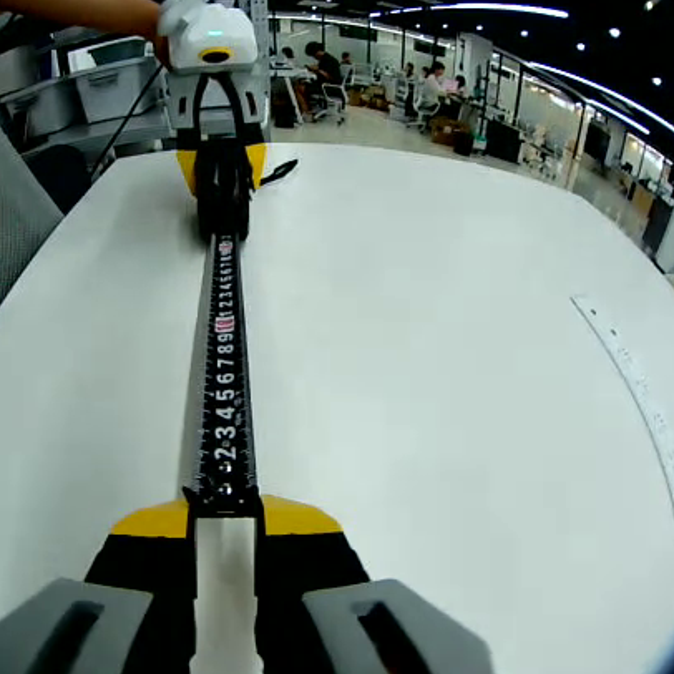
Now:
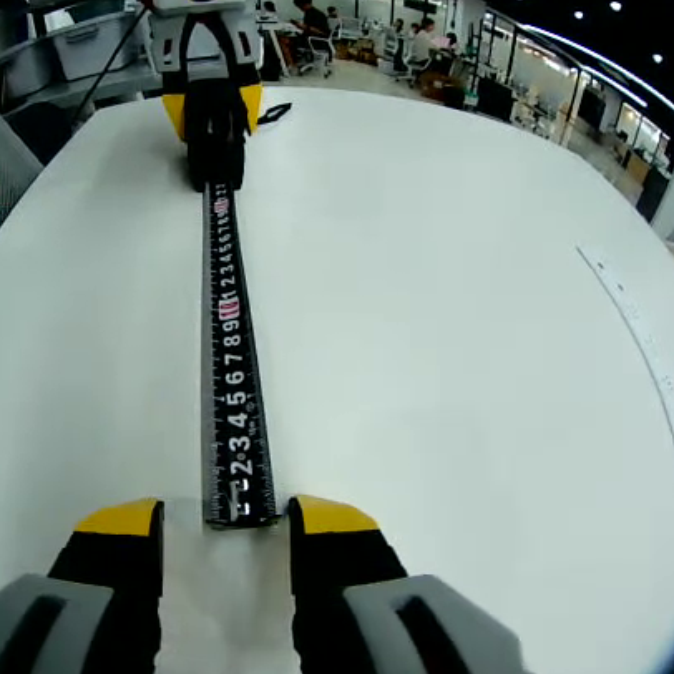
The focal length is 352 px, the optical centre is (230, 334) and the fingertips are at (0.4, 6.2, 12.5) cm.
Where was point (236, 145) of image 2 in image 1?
[242, 201]
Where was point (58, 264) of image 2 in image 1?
[77, 313]
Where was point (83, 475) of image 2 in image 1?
[98, 497]
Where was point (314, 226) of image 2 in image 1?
[313, 284]
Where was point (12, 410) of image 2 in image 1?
[33, 440]
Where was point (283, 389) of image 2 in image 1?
[278, 430]
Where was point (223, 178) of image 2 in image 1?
[229, 229]
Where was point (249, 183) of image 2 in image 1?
[255, 239]
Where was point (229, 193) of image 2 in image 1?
[234, 241]
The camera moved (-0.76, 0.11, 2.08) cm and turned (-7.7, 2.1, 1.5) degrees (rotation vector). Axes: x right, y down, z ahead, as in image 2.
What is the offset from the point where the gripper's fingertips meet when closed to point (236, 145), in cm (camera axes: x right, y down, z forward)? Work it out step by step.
In image 1: (242, 201)
Lens distortion: significant, but it mostly cancels in the depth
Without the rotation = (242, 201) rotated by (7.7, -2.1, -1.5) degrees = (225, 144)
Disparity in x = 225 - 236 = -11 px
Pixels from centre = 225 - 230 = -5 px
Depth = (focal length * move right - pixels from centre * move ahead) / disparity = (352 * (-0.76) - (-5) * 2.08) / (-11) = (-267.52 - (-10.4)) / (-11) = -257.12 / (-11) = 23.4 cm
Right of the camera ~ 0.4 cm
Down from the camera ~ -14.0 cm
From the fingertips = (right, down, depth) - fingertips = (0.4, -14.0, 23.4) - (0.4, 6.2, 12.5) = (0.0, -20.2, 10.9) cm
Would the fingertips close on that exact spot? no
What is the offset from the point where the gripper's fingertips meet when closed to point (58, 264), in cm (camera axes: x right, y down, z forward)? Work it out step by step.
In image 1: (77, 313)
Lens distortion: too large to triangulate
Depth ~ 22.4 cm
Right of the camera ~ -12.1 cm
Down from the camera ~ -4.9 cm
From the fingertips = (right, down, depth) - fingertips = (-12.1, -4.9, 22.4) - (0.4, 6.2, 12.5) = (-12.5, -11.1, 9.9) cm
Would the fingertips close on that exact spot? no
